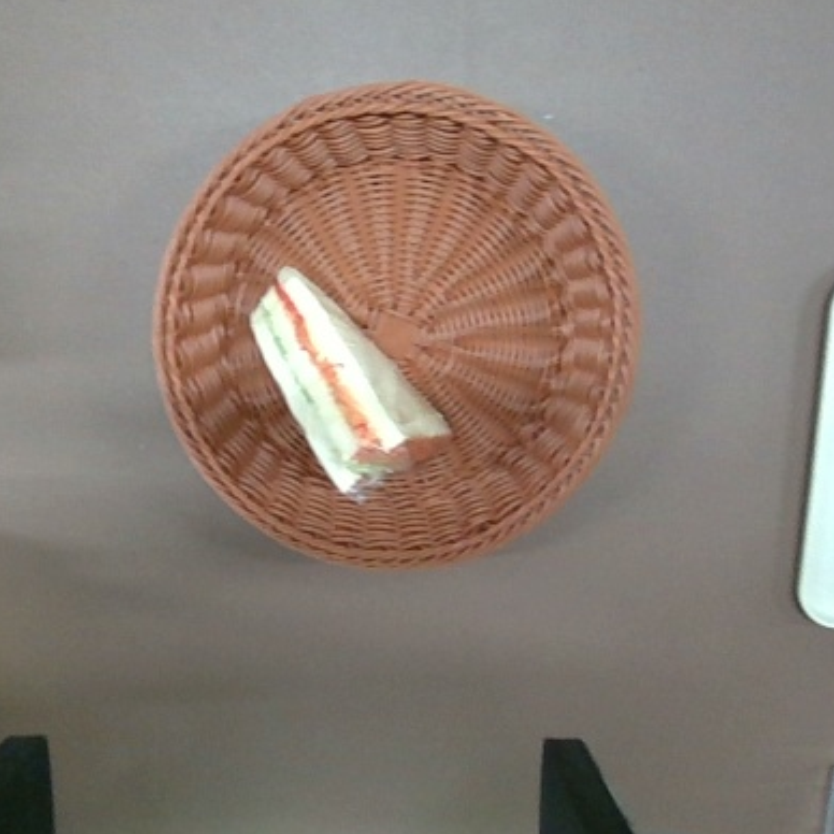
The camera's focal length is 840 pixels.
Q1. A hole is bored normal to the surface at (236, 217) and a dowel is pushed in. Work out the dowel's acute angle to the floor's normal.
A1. 59 degrees.

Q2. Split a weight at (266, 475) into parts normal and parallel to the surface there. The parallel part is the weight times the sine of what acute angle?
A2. 55 degrees.

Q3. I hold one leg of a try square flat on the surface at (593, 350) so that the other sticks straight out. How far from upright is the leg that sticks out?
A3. 61 degrees.

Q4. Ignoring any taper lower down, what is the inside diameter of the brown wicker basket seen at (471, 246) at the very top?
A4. 27.5 centimeters.

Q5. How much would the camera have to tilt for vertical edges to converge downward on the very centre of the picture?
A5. 13 degrees.

